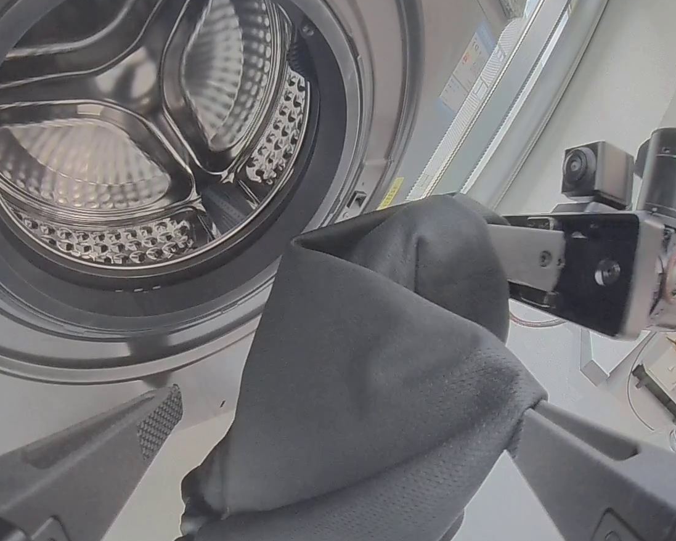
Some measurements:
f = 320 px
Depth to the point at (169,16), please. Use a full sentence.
In this image, the depth of the point at (169,16) is roughly 12 inches.
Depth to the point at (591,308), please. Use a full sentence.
In this image, the depth of the point at (591,308) is roughly 4 inches.
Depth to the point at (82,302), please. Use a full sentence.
In this image, the depth of the point at (82,302) is roughly 9 inches.
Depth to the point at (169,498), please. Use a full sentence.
In this image, the depth of the point at (169,498) is roughly 16 inches.
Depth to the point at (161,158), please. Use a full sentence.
In this image, the depth of the point at (161,158) is roughly 18 inches.
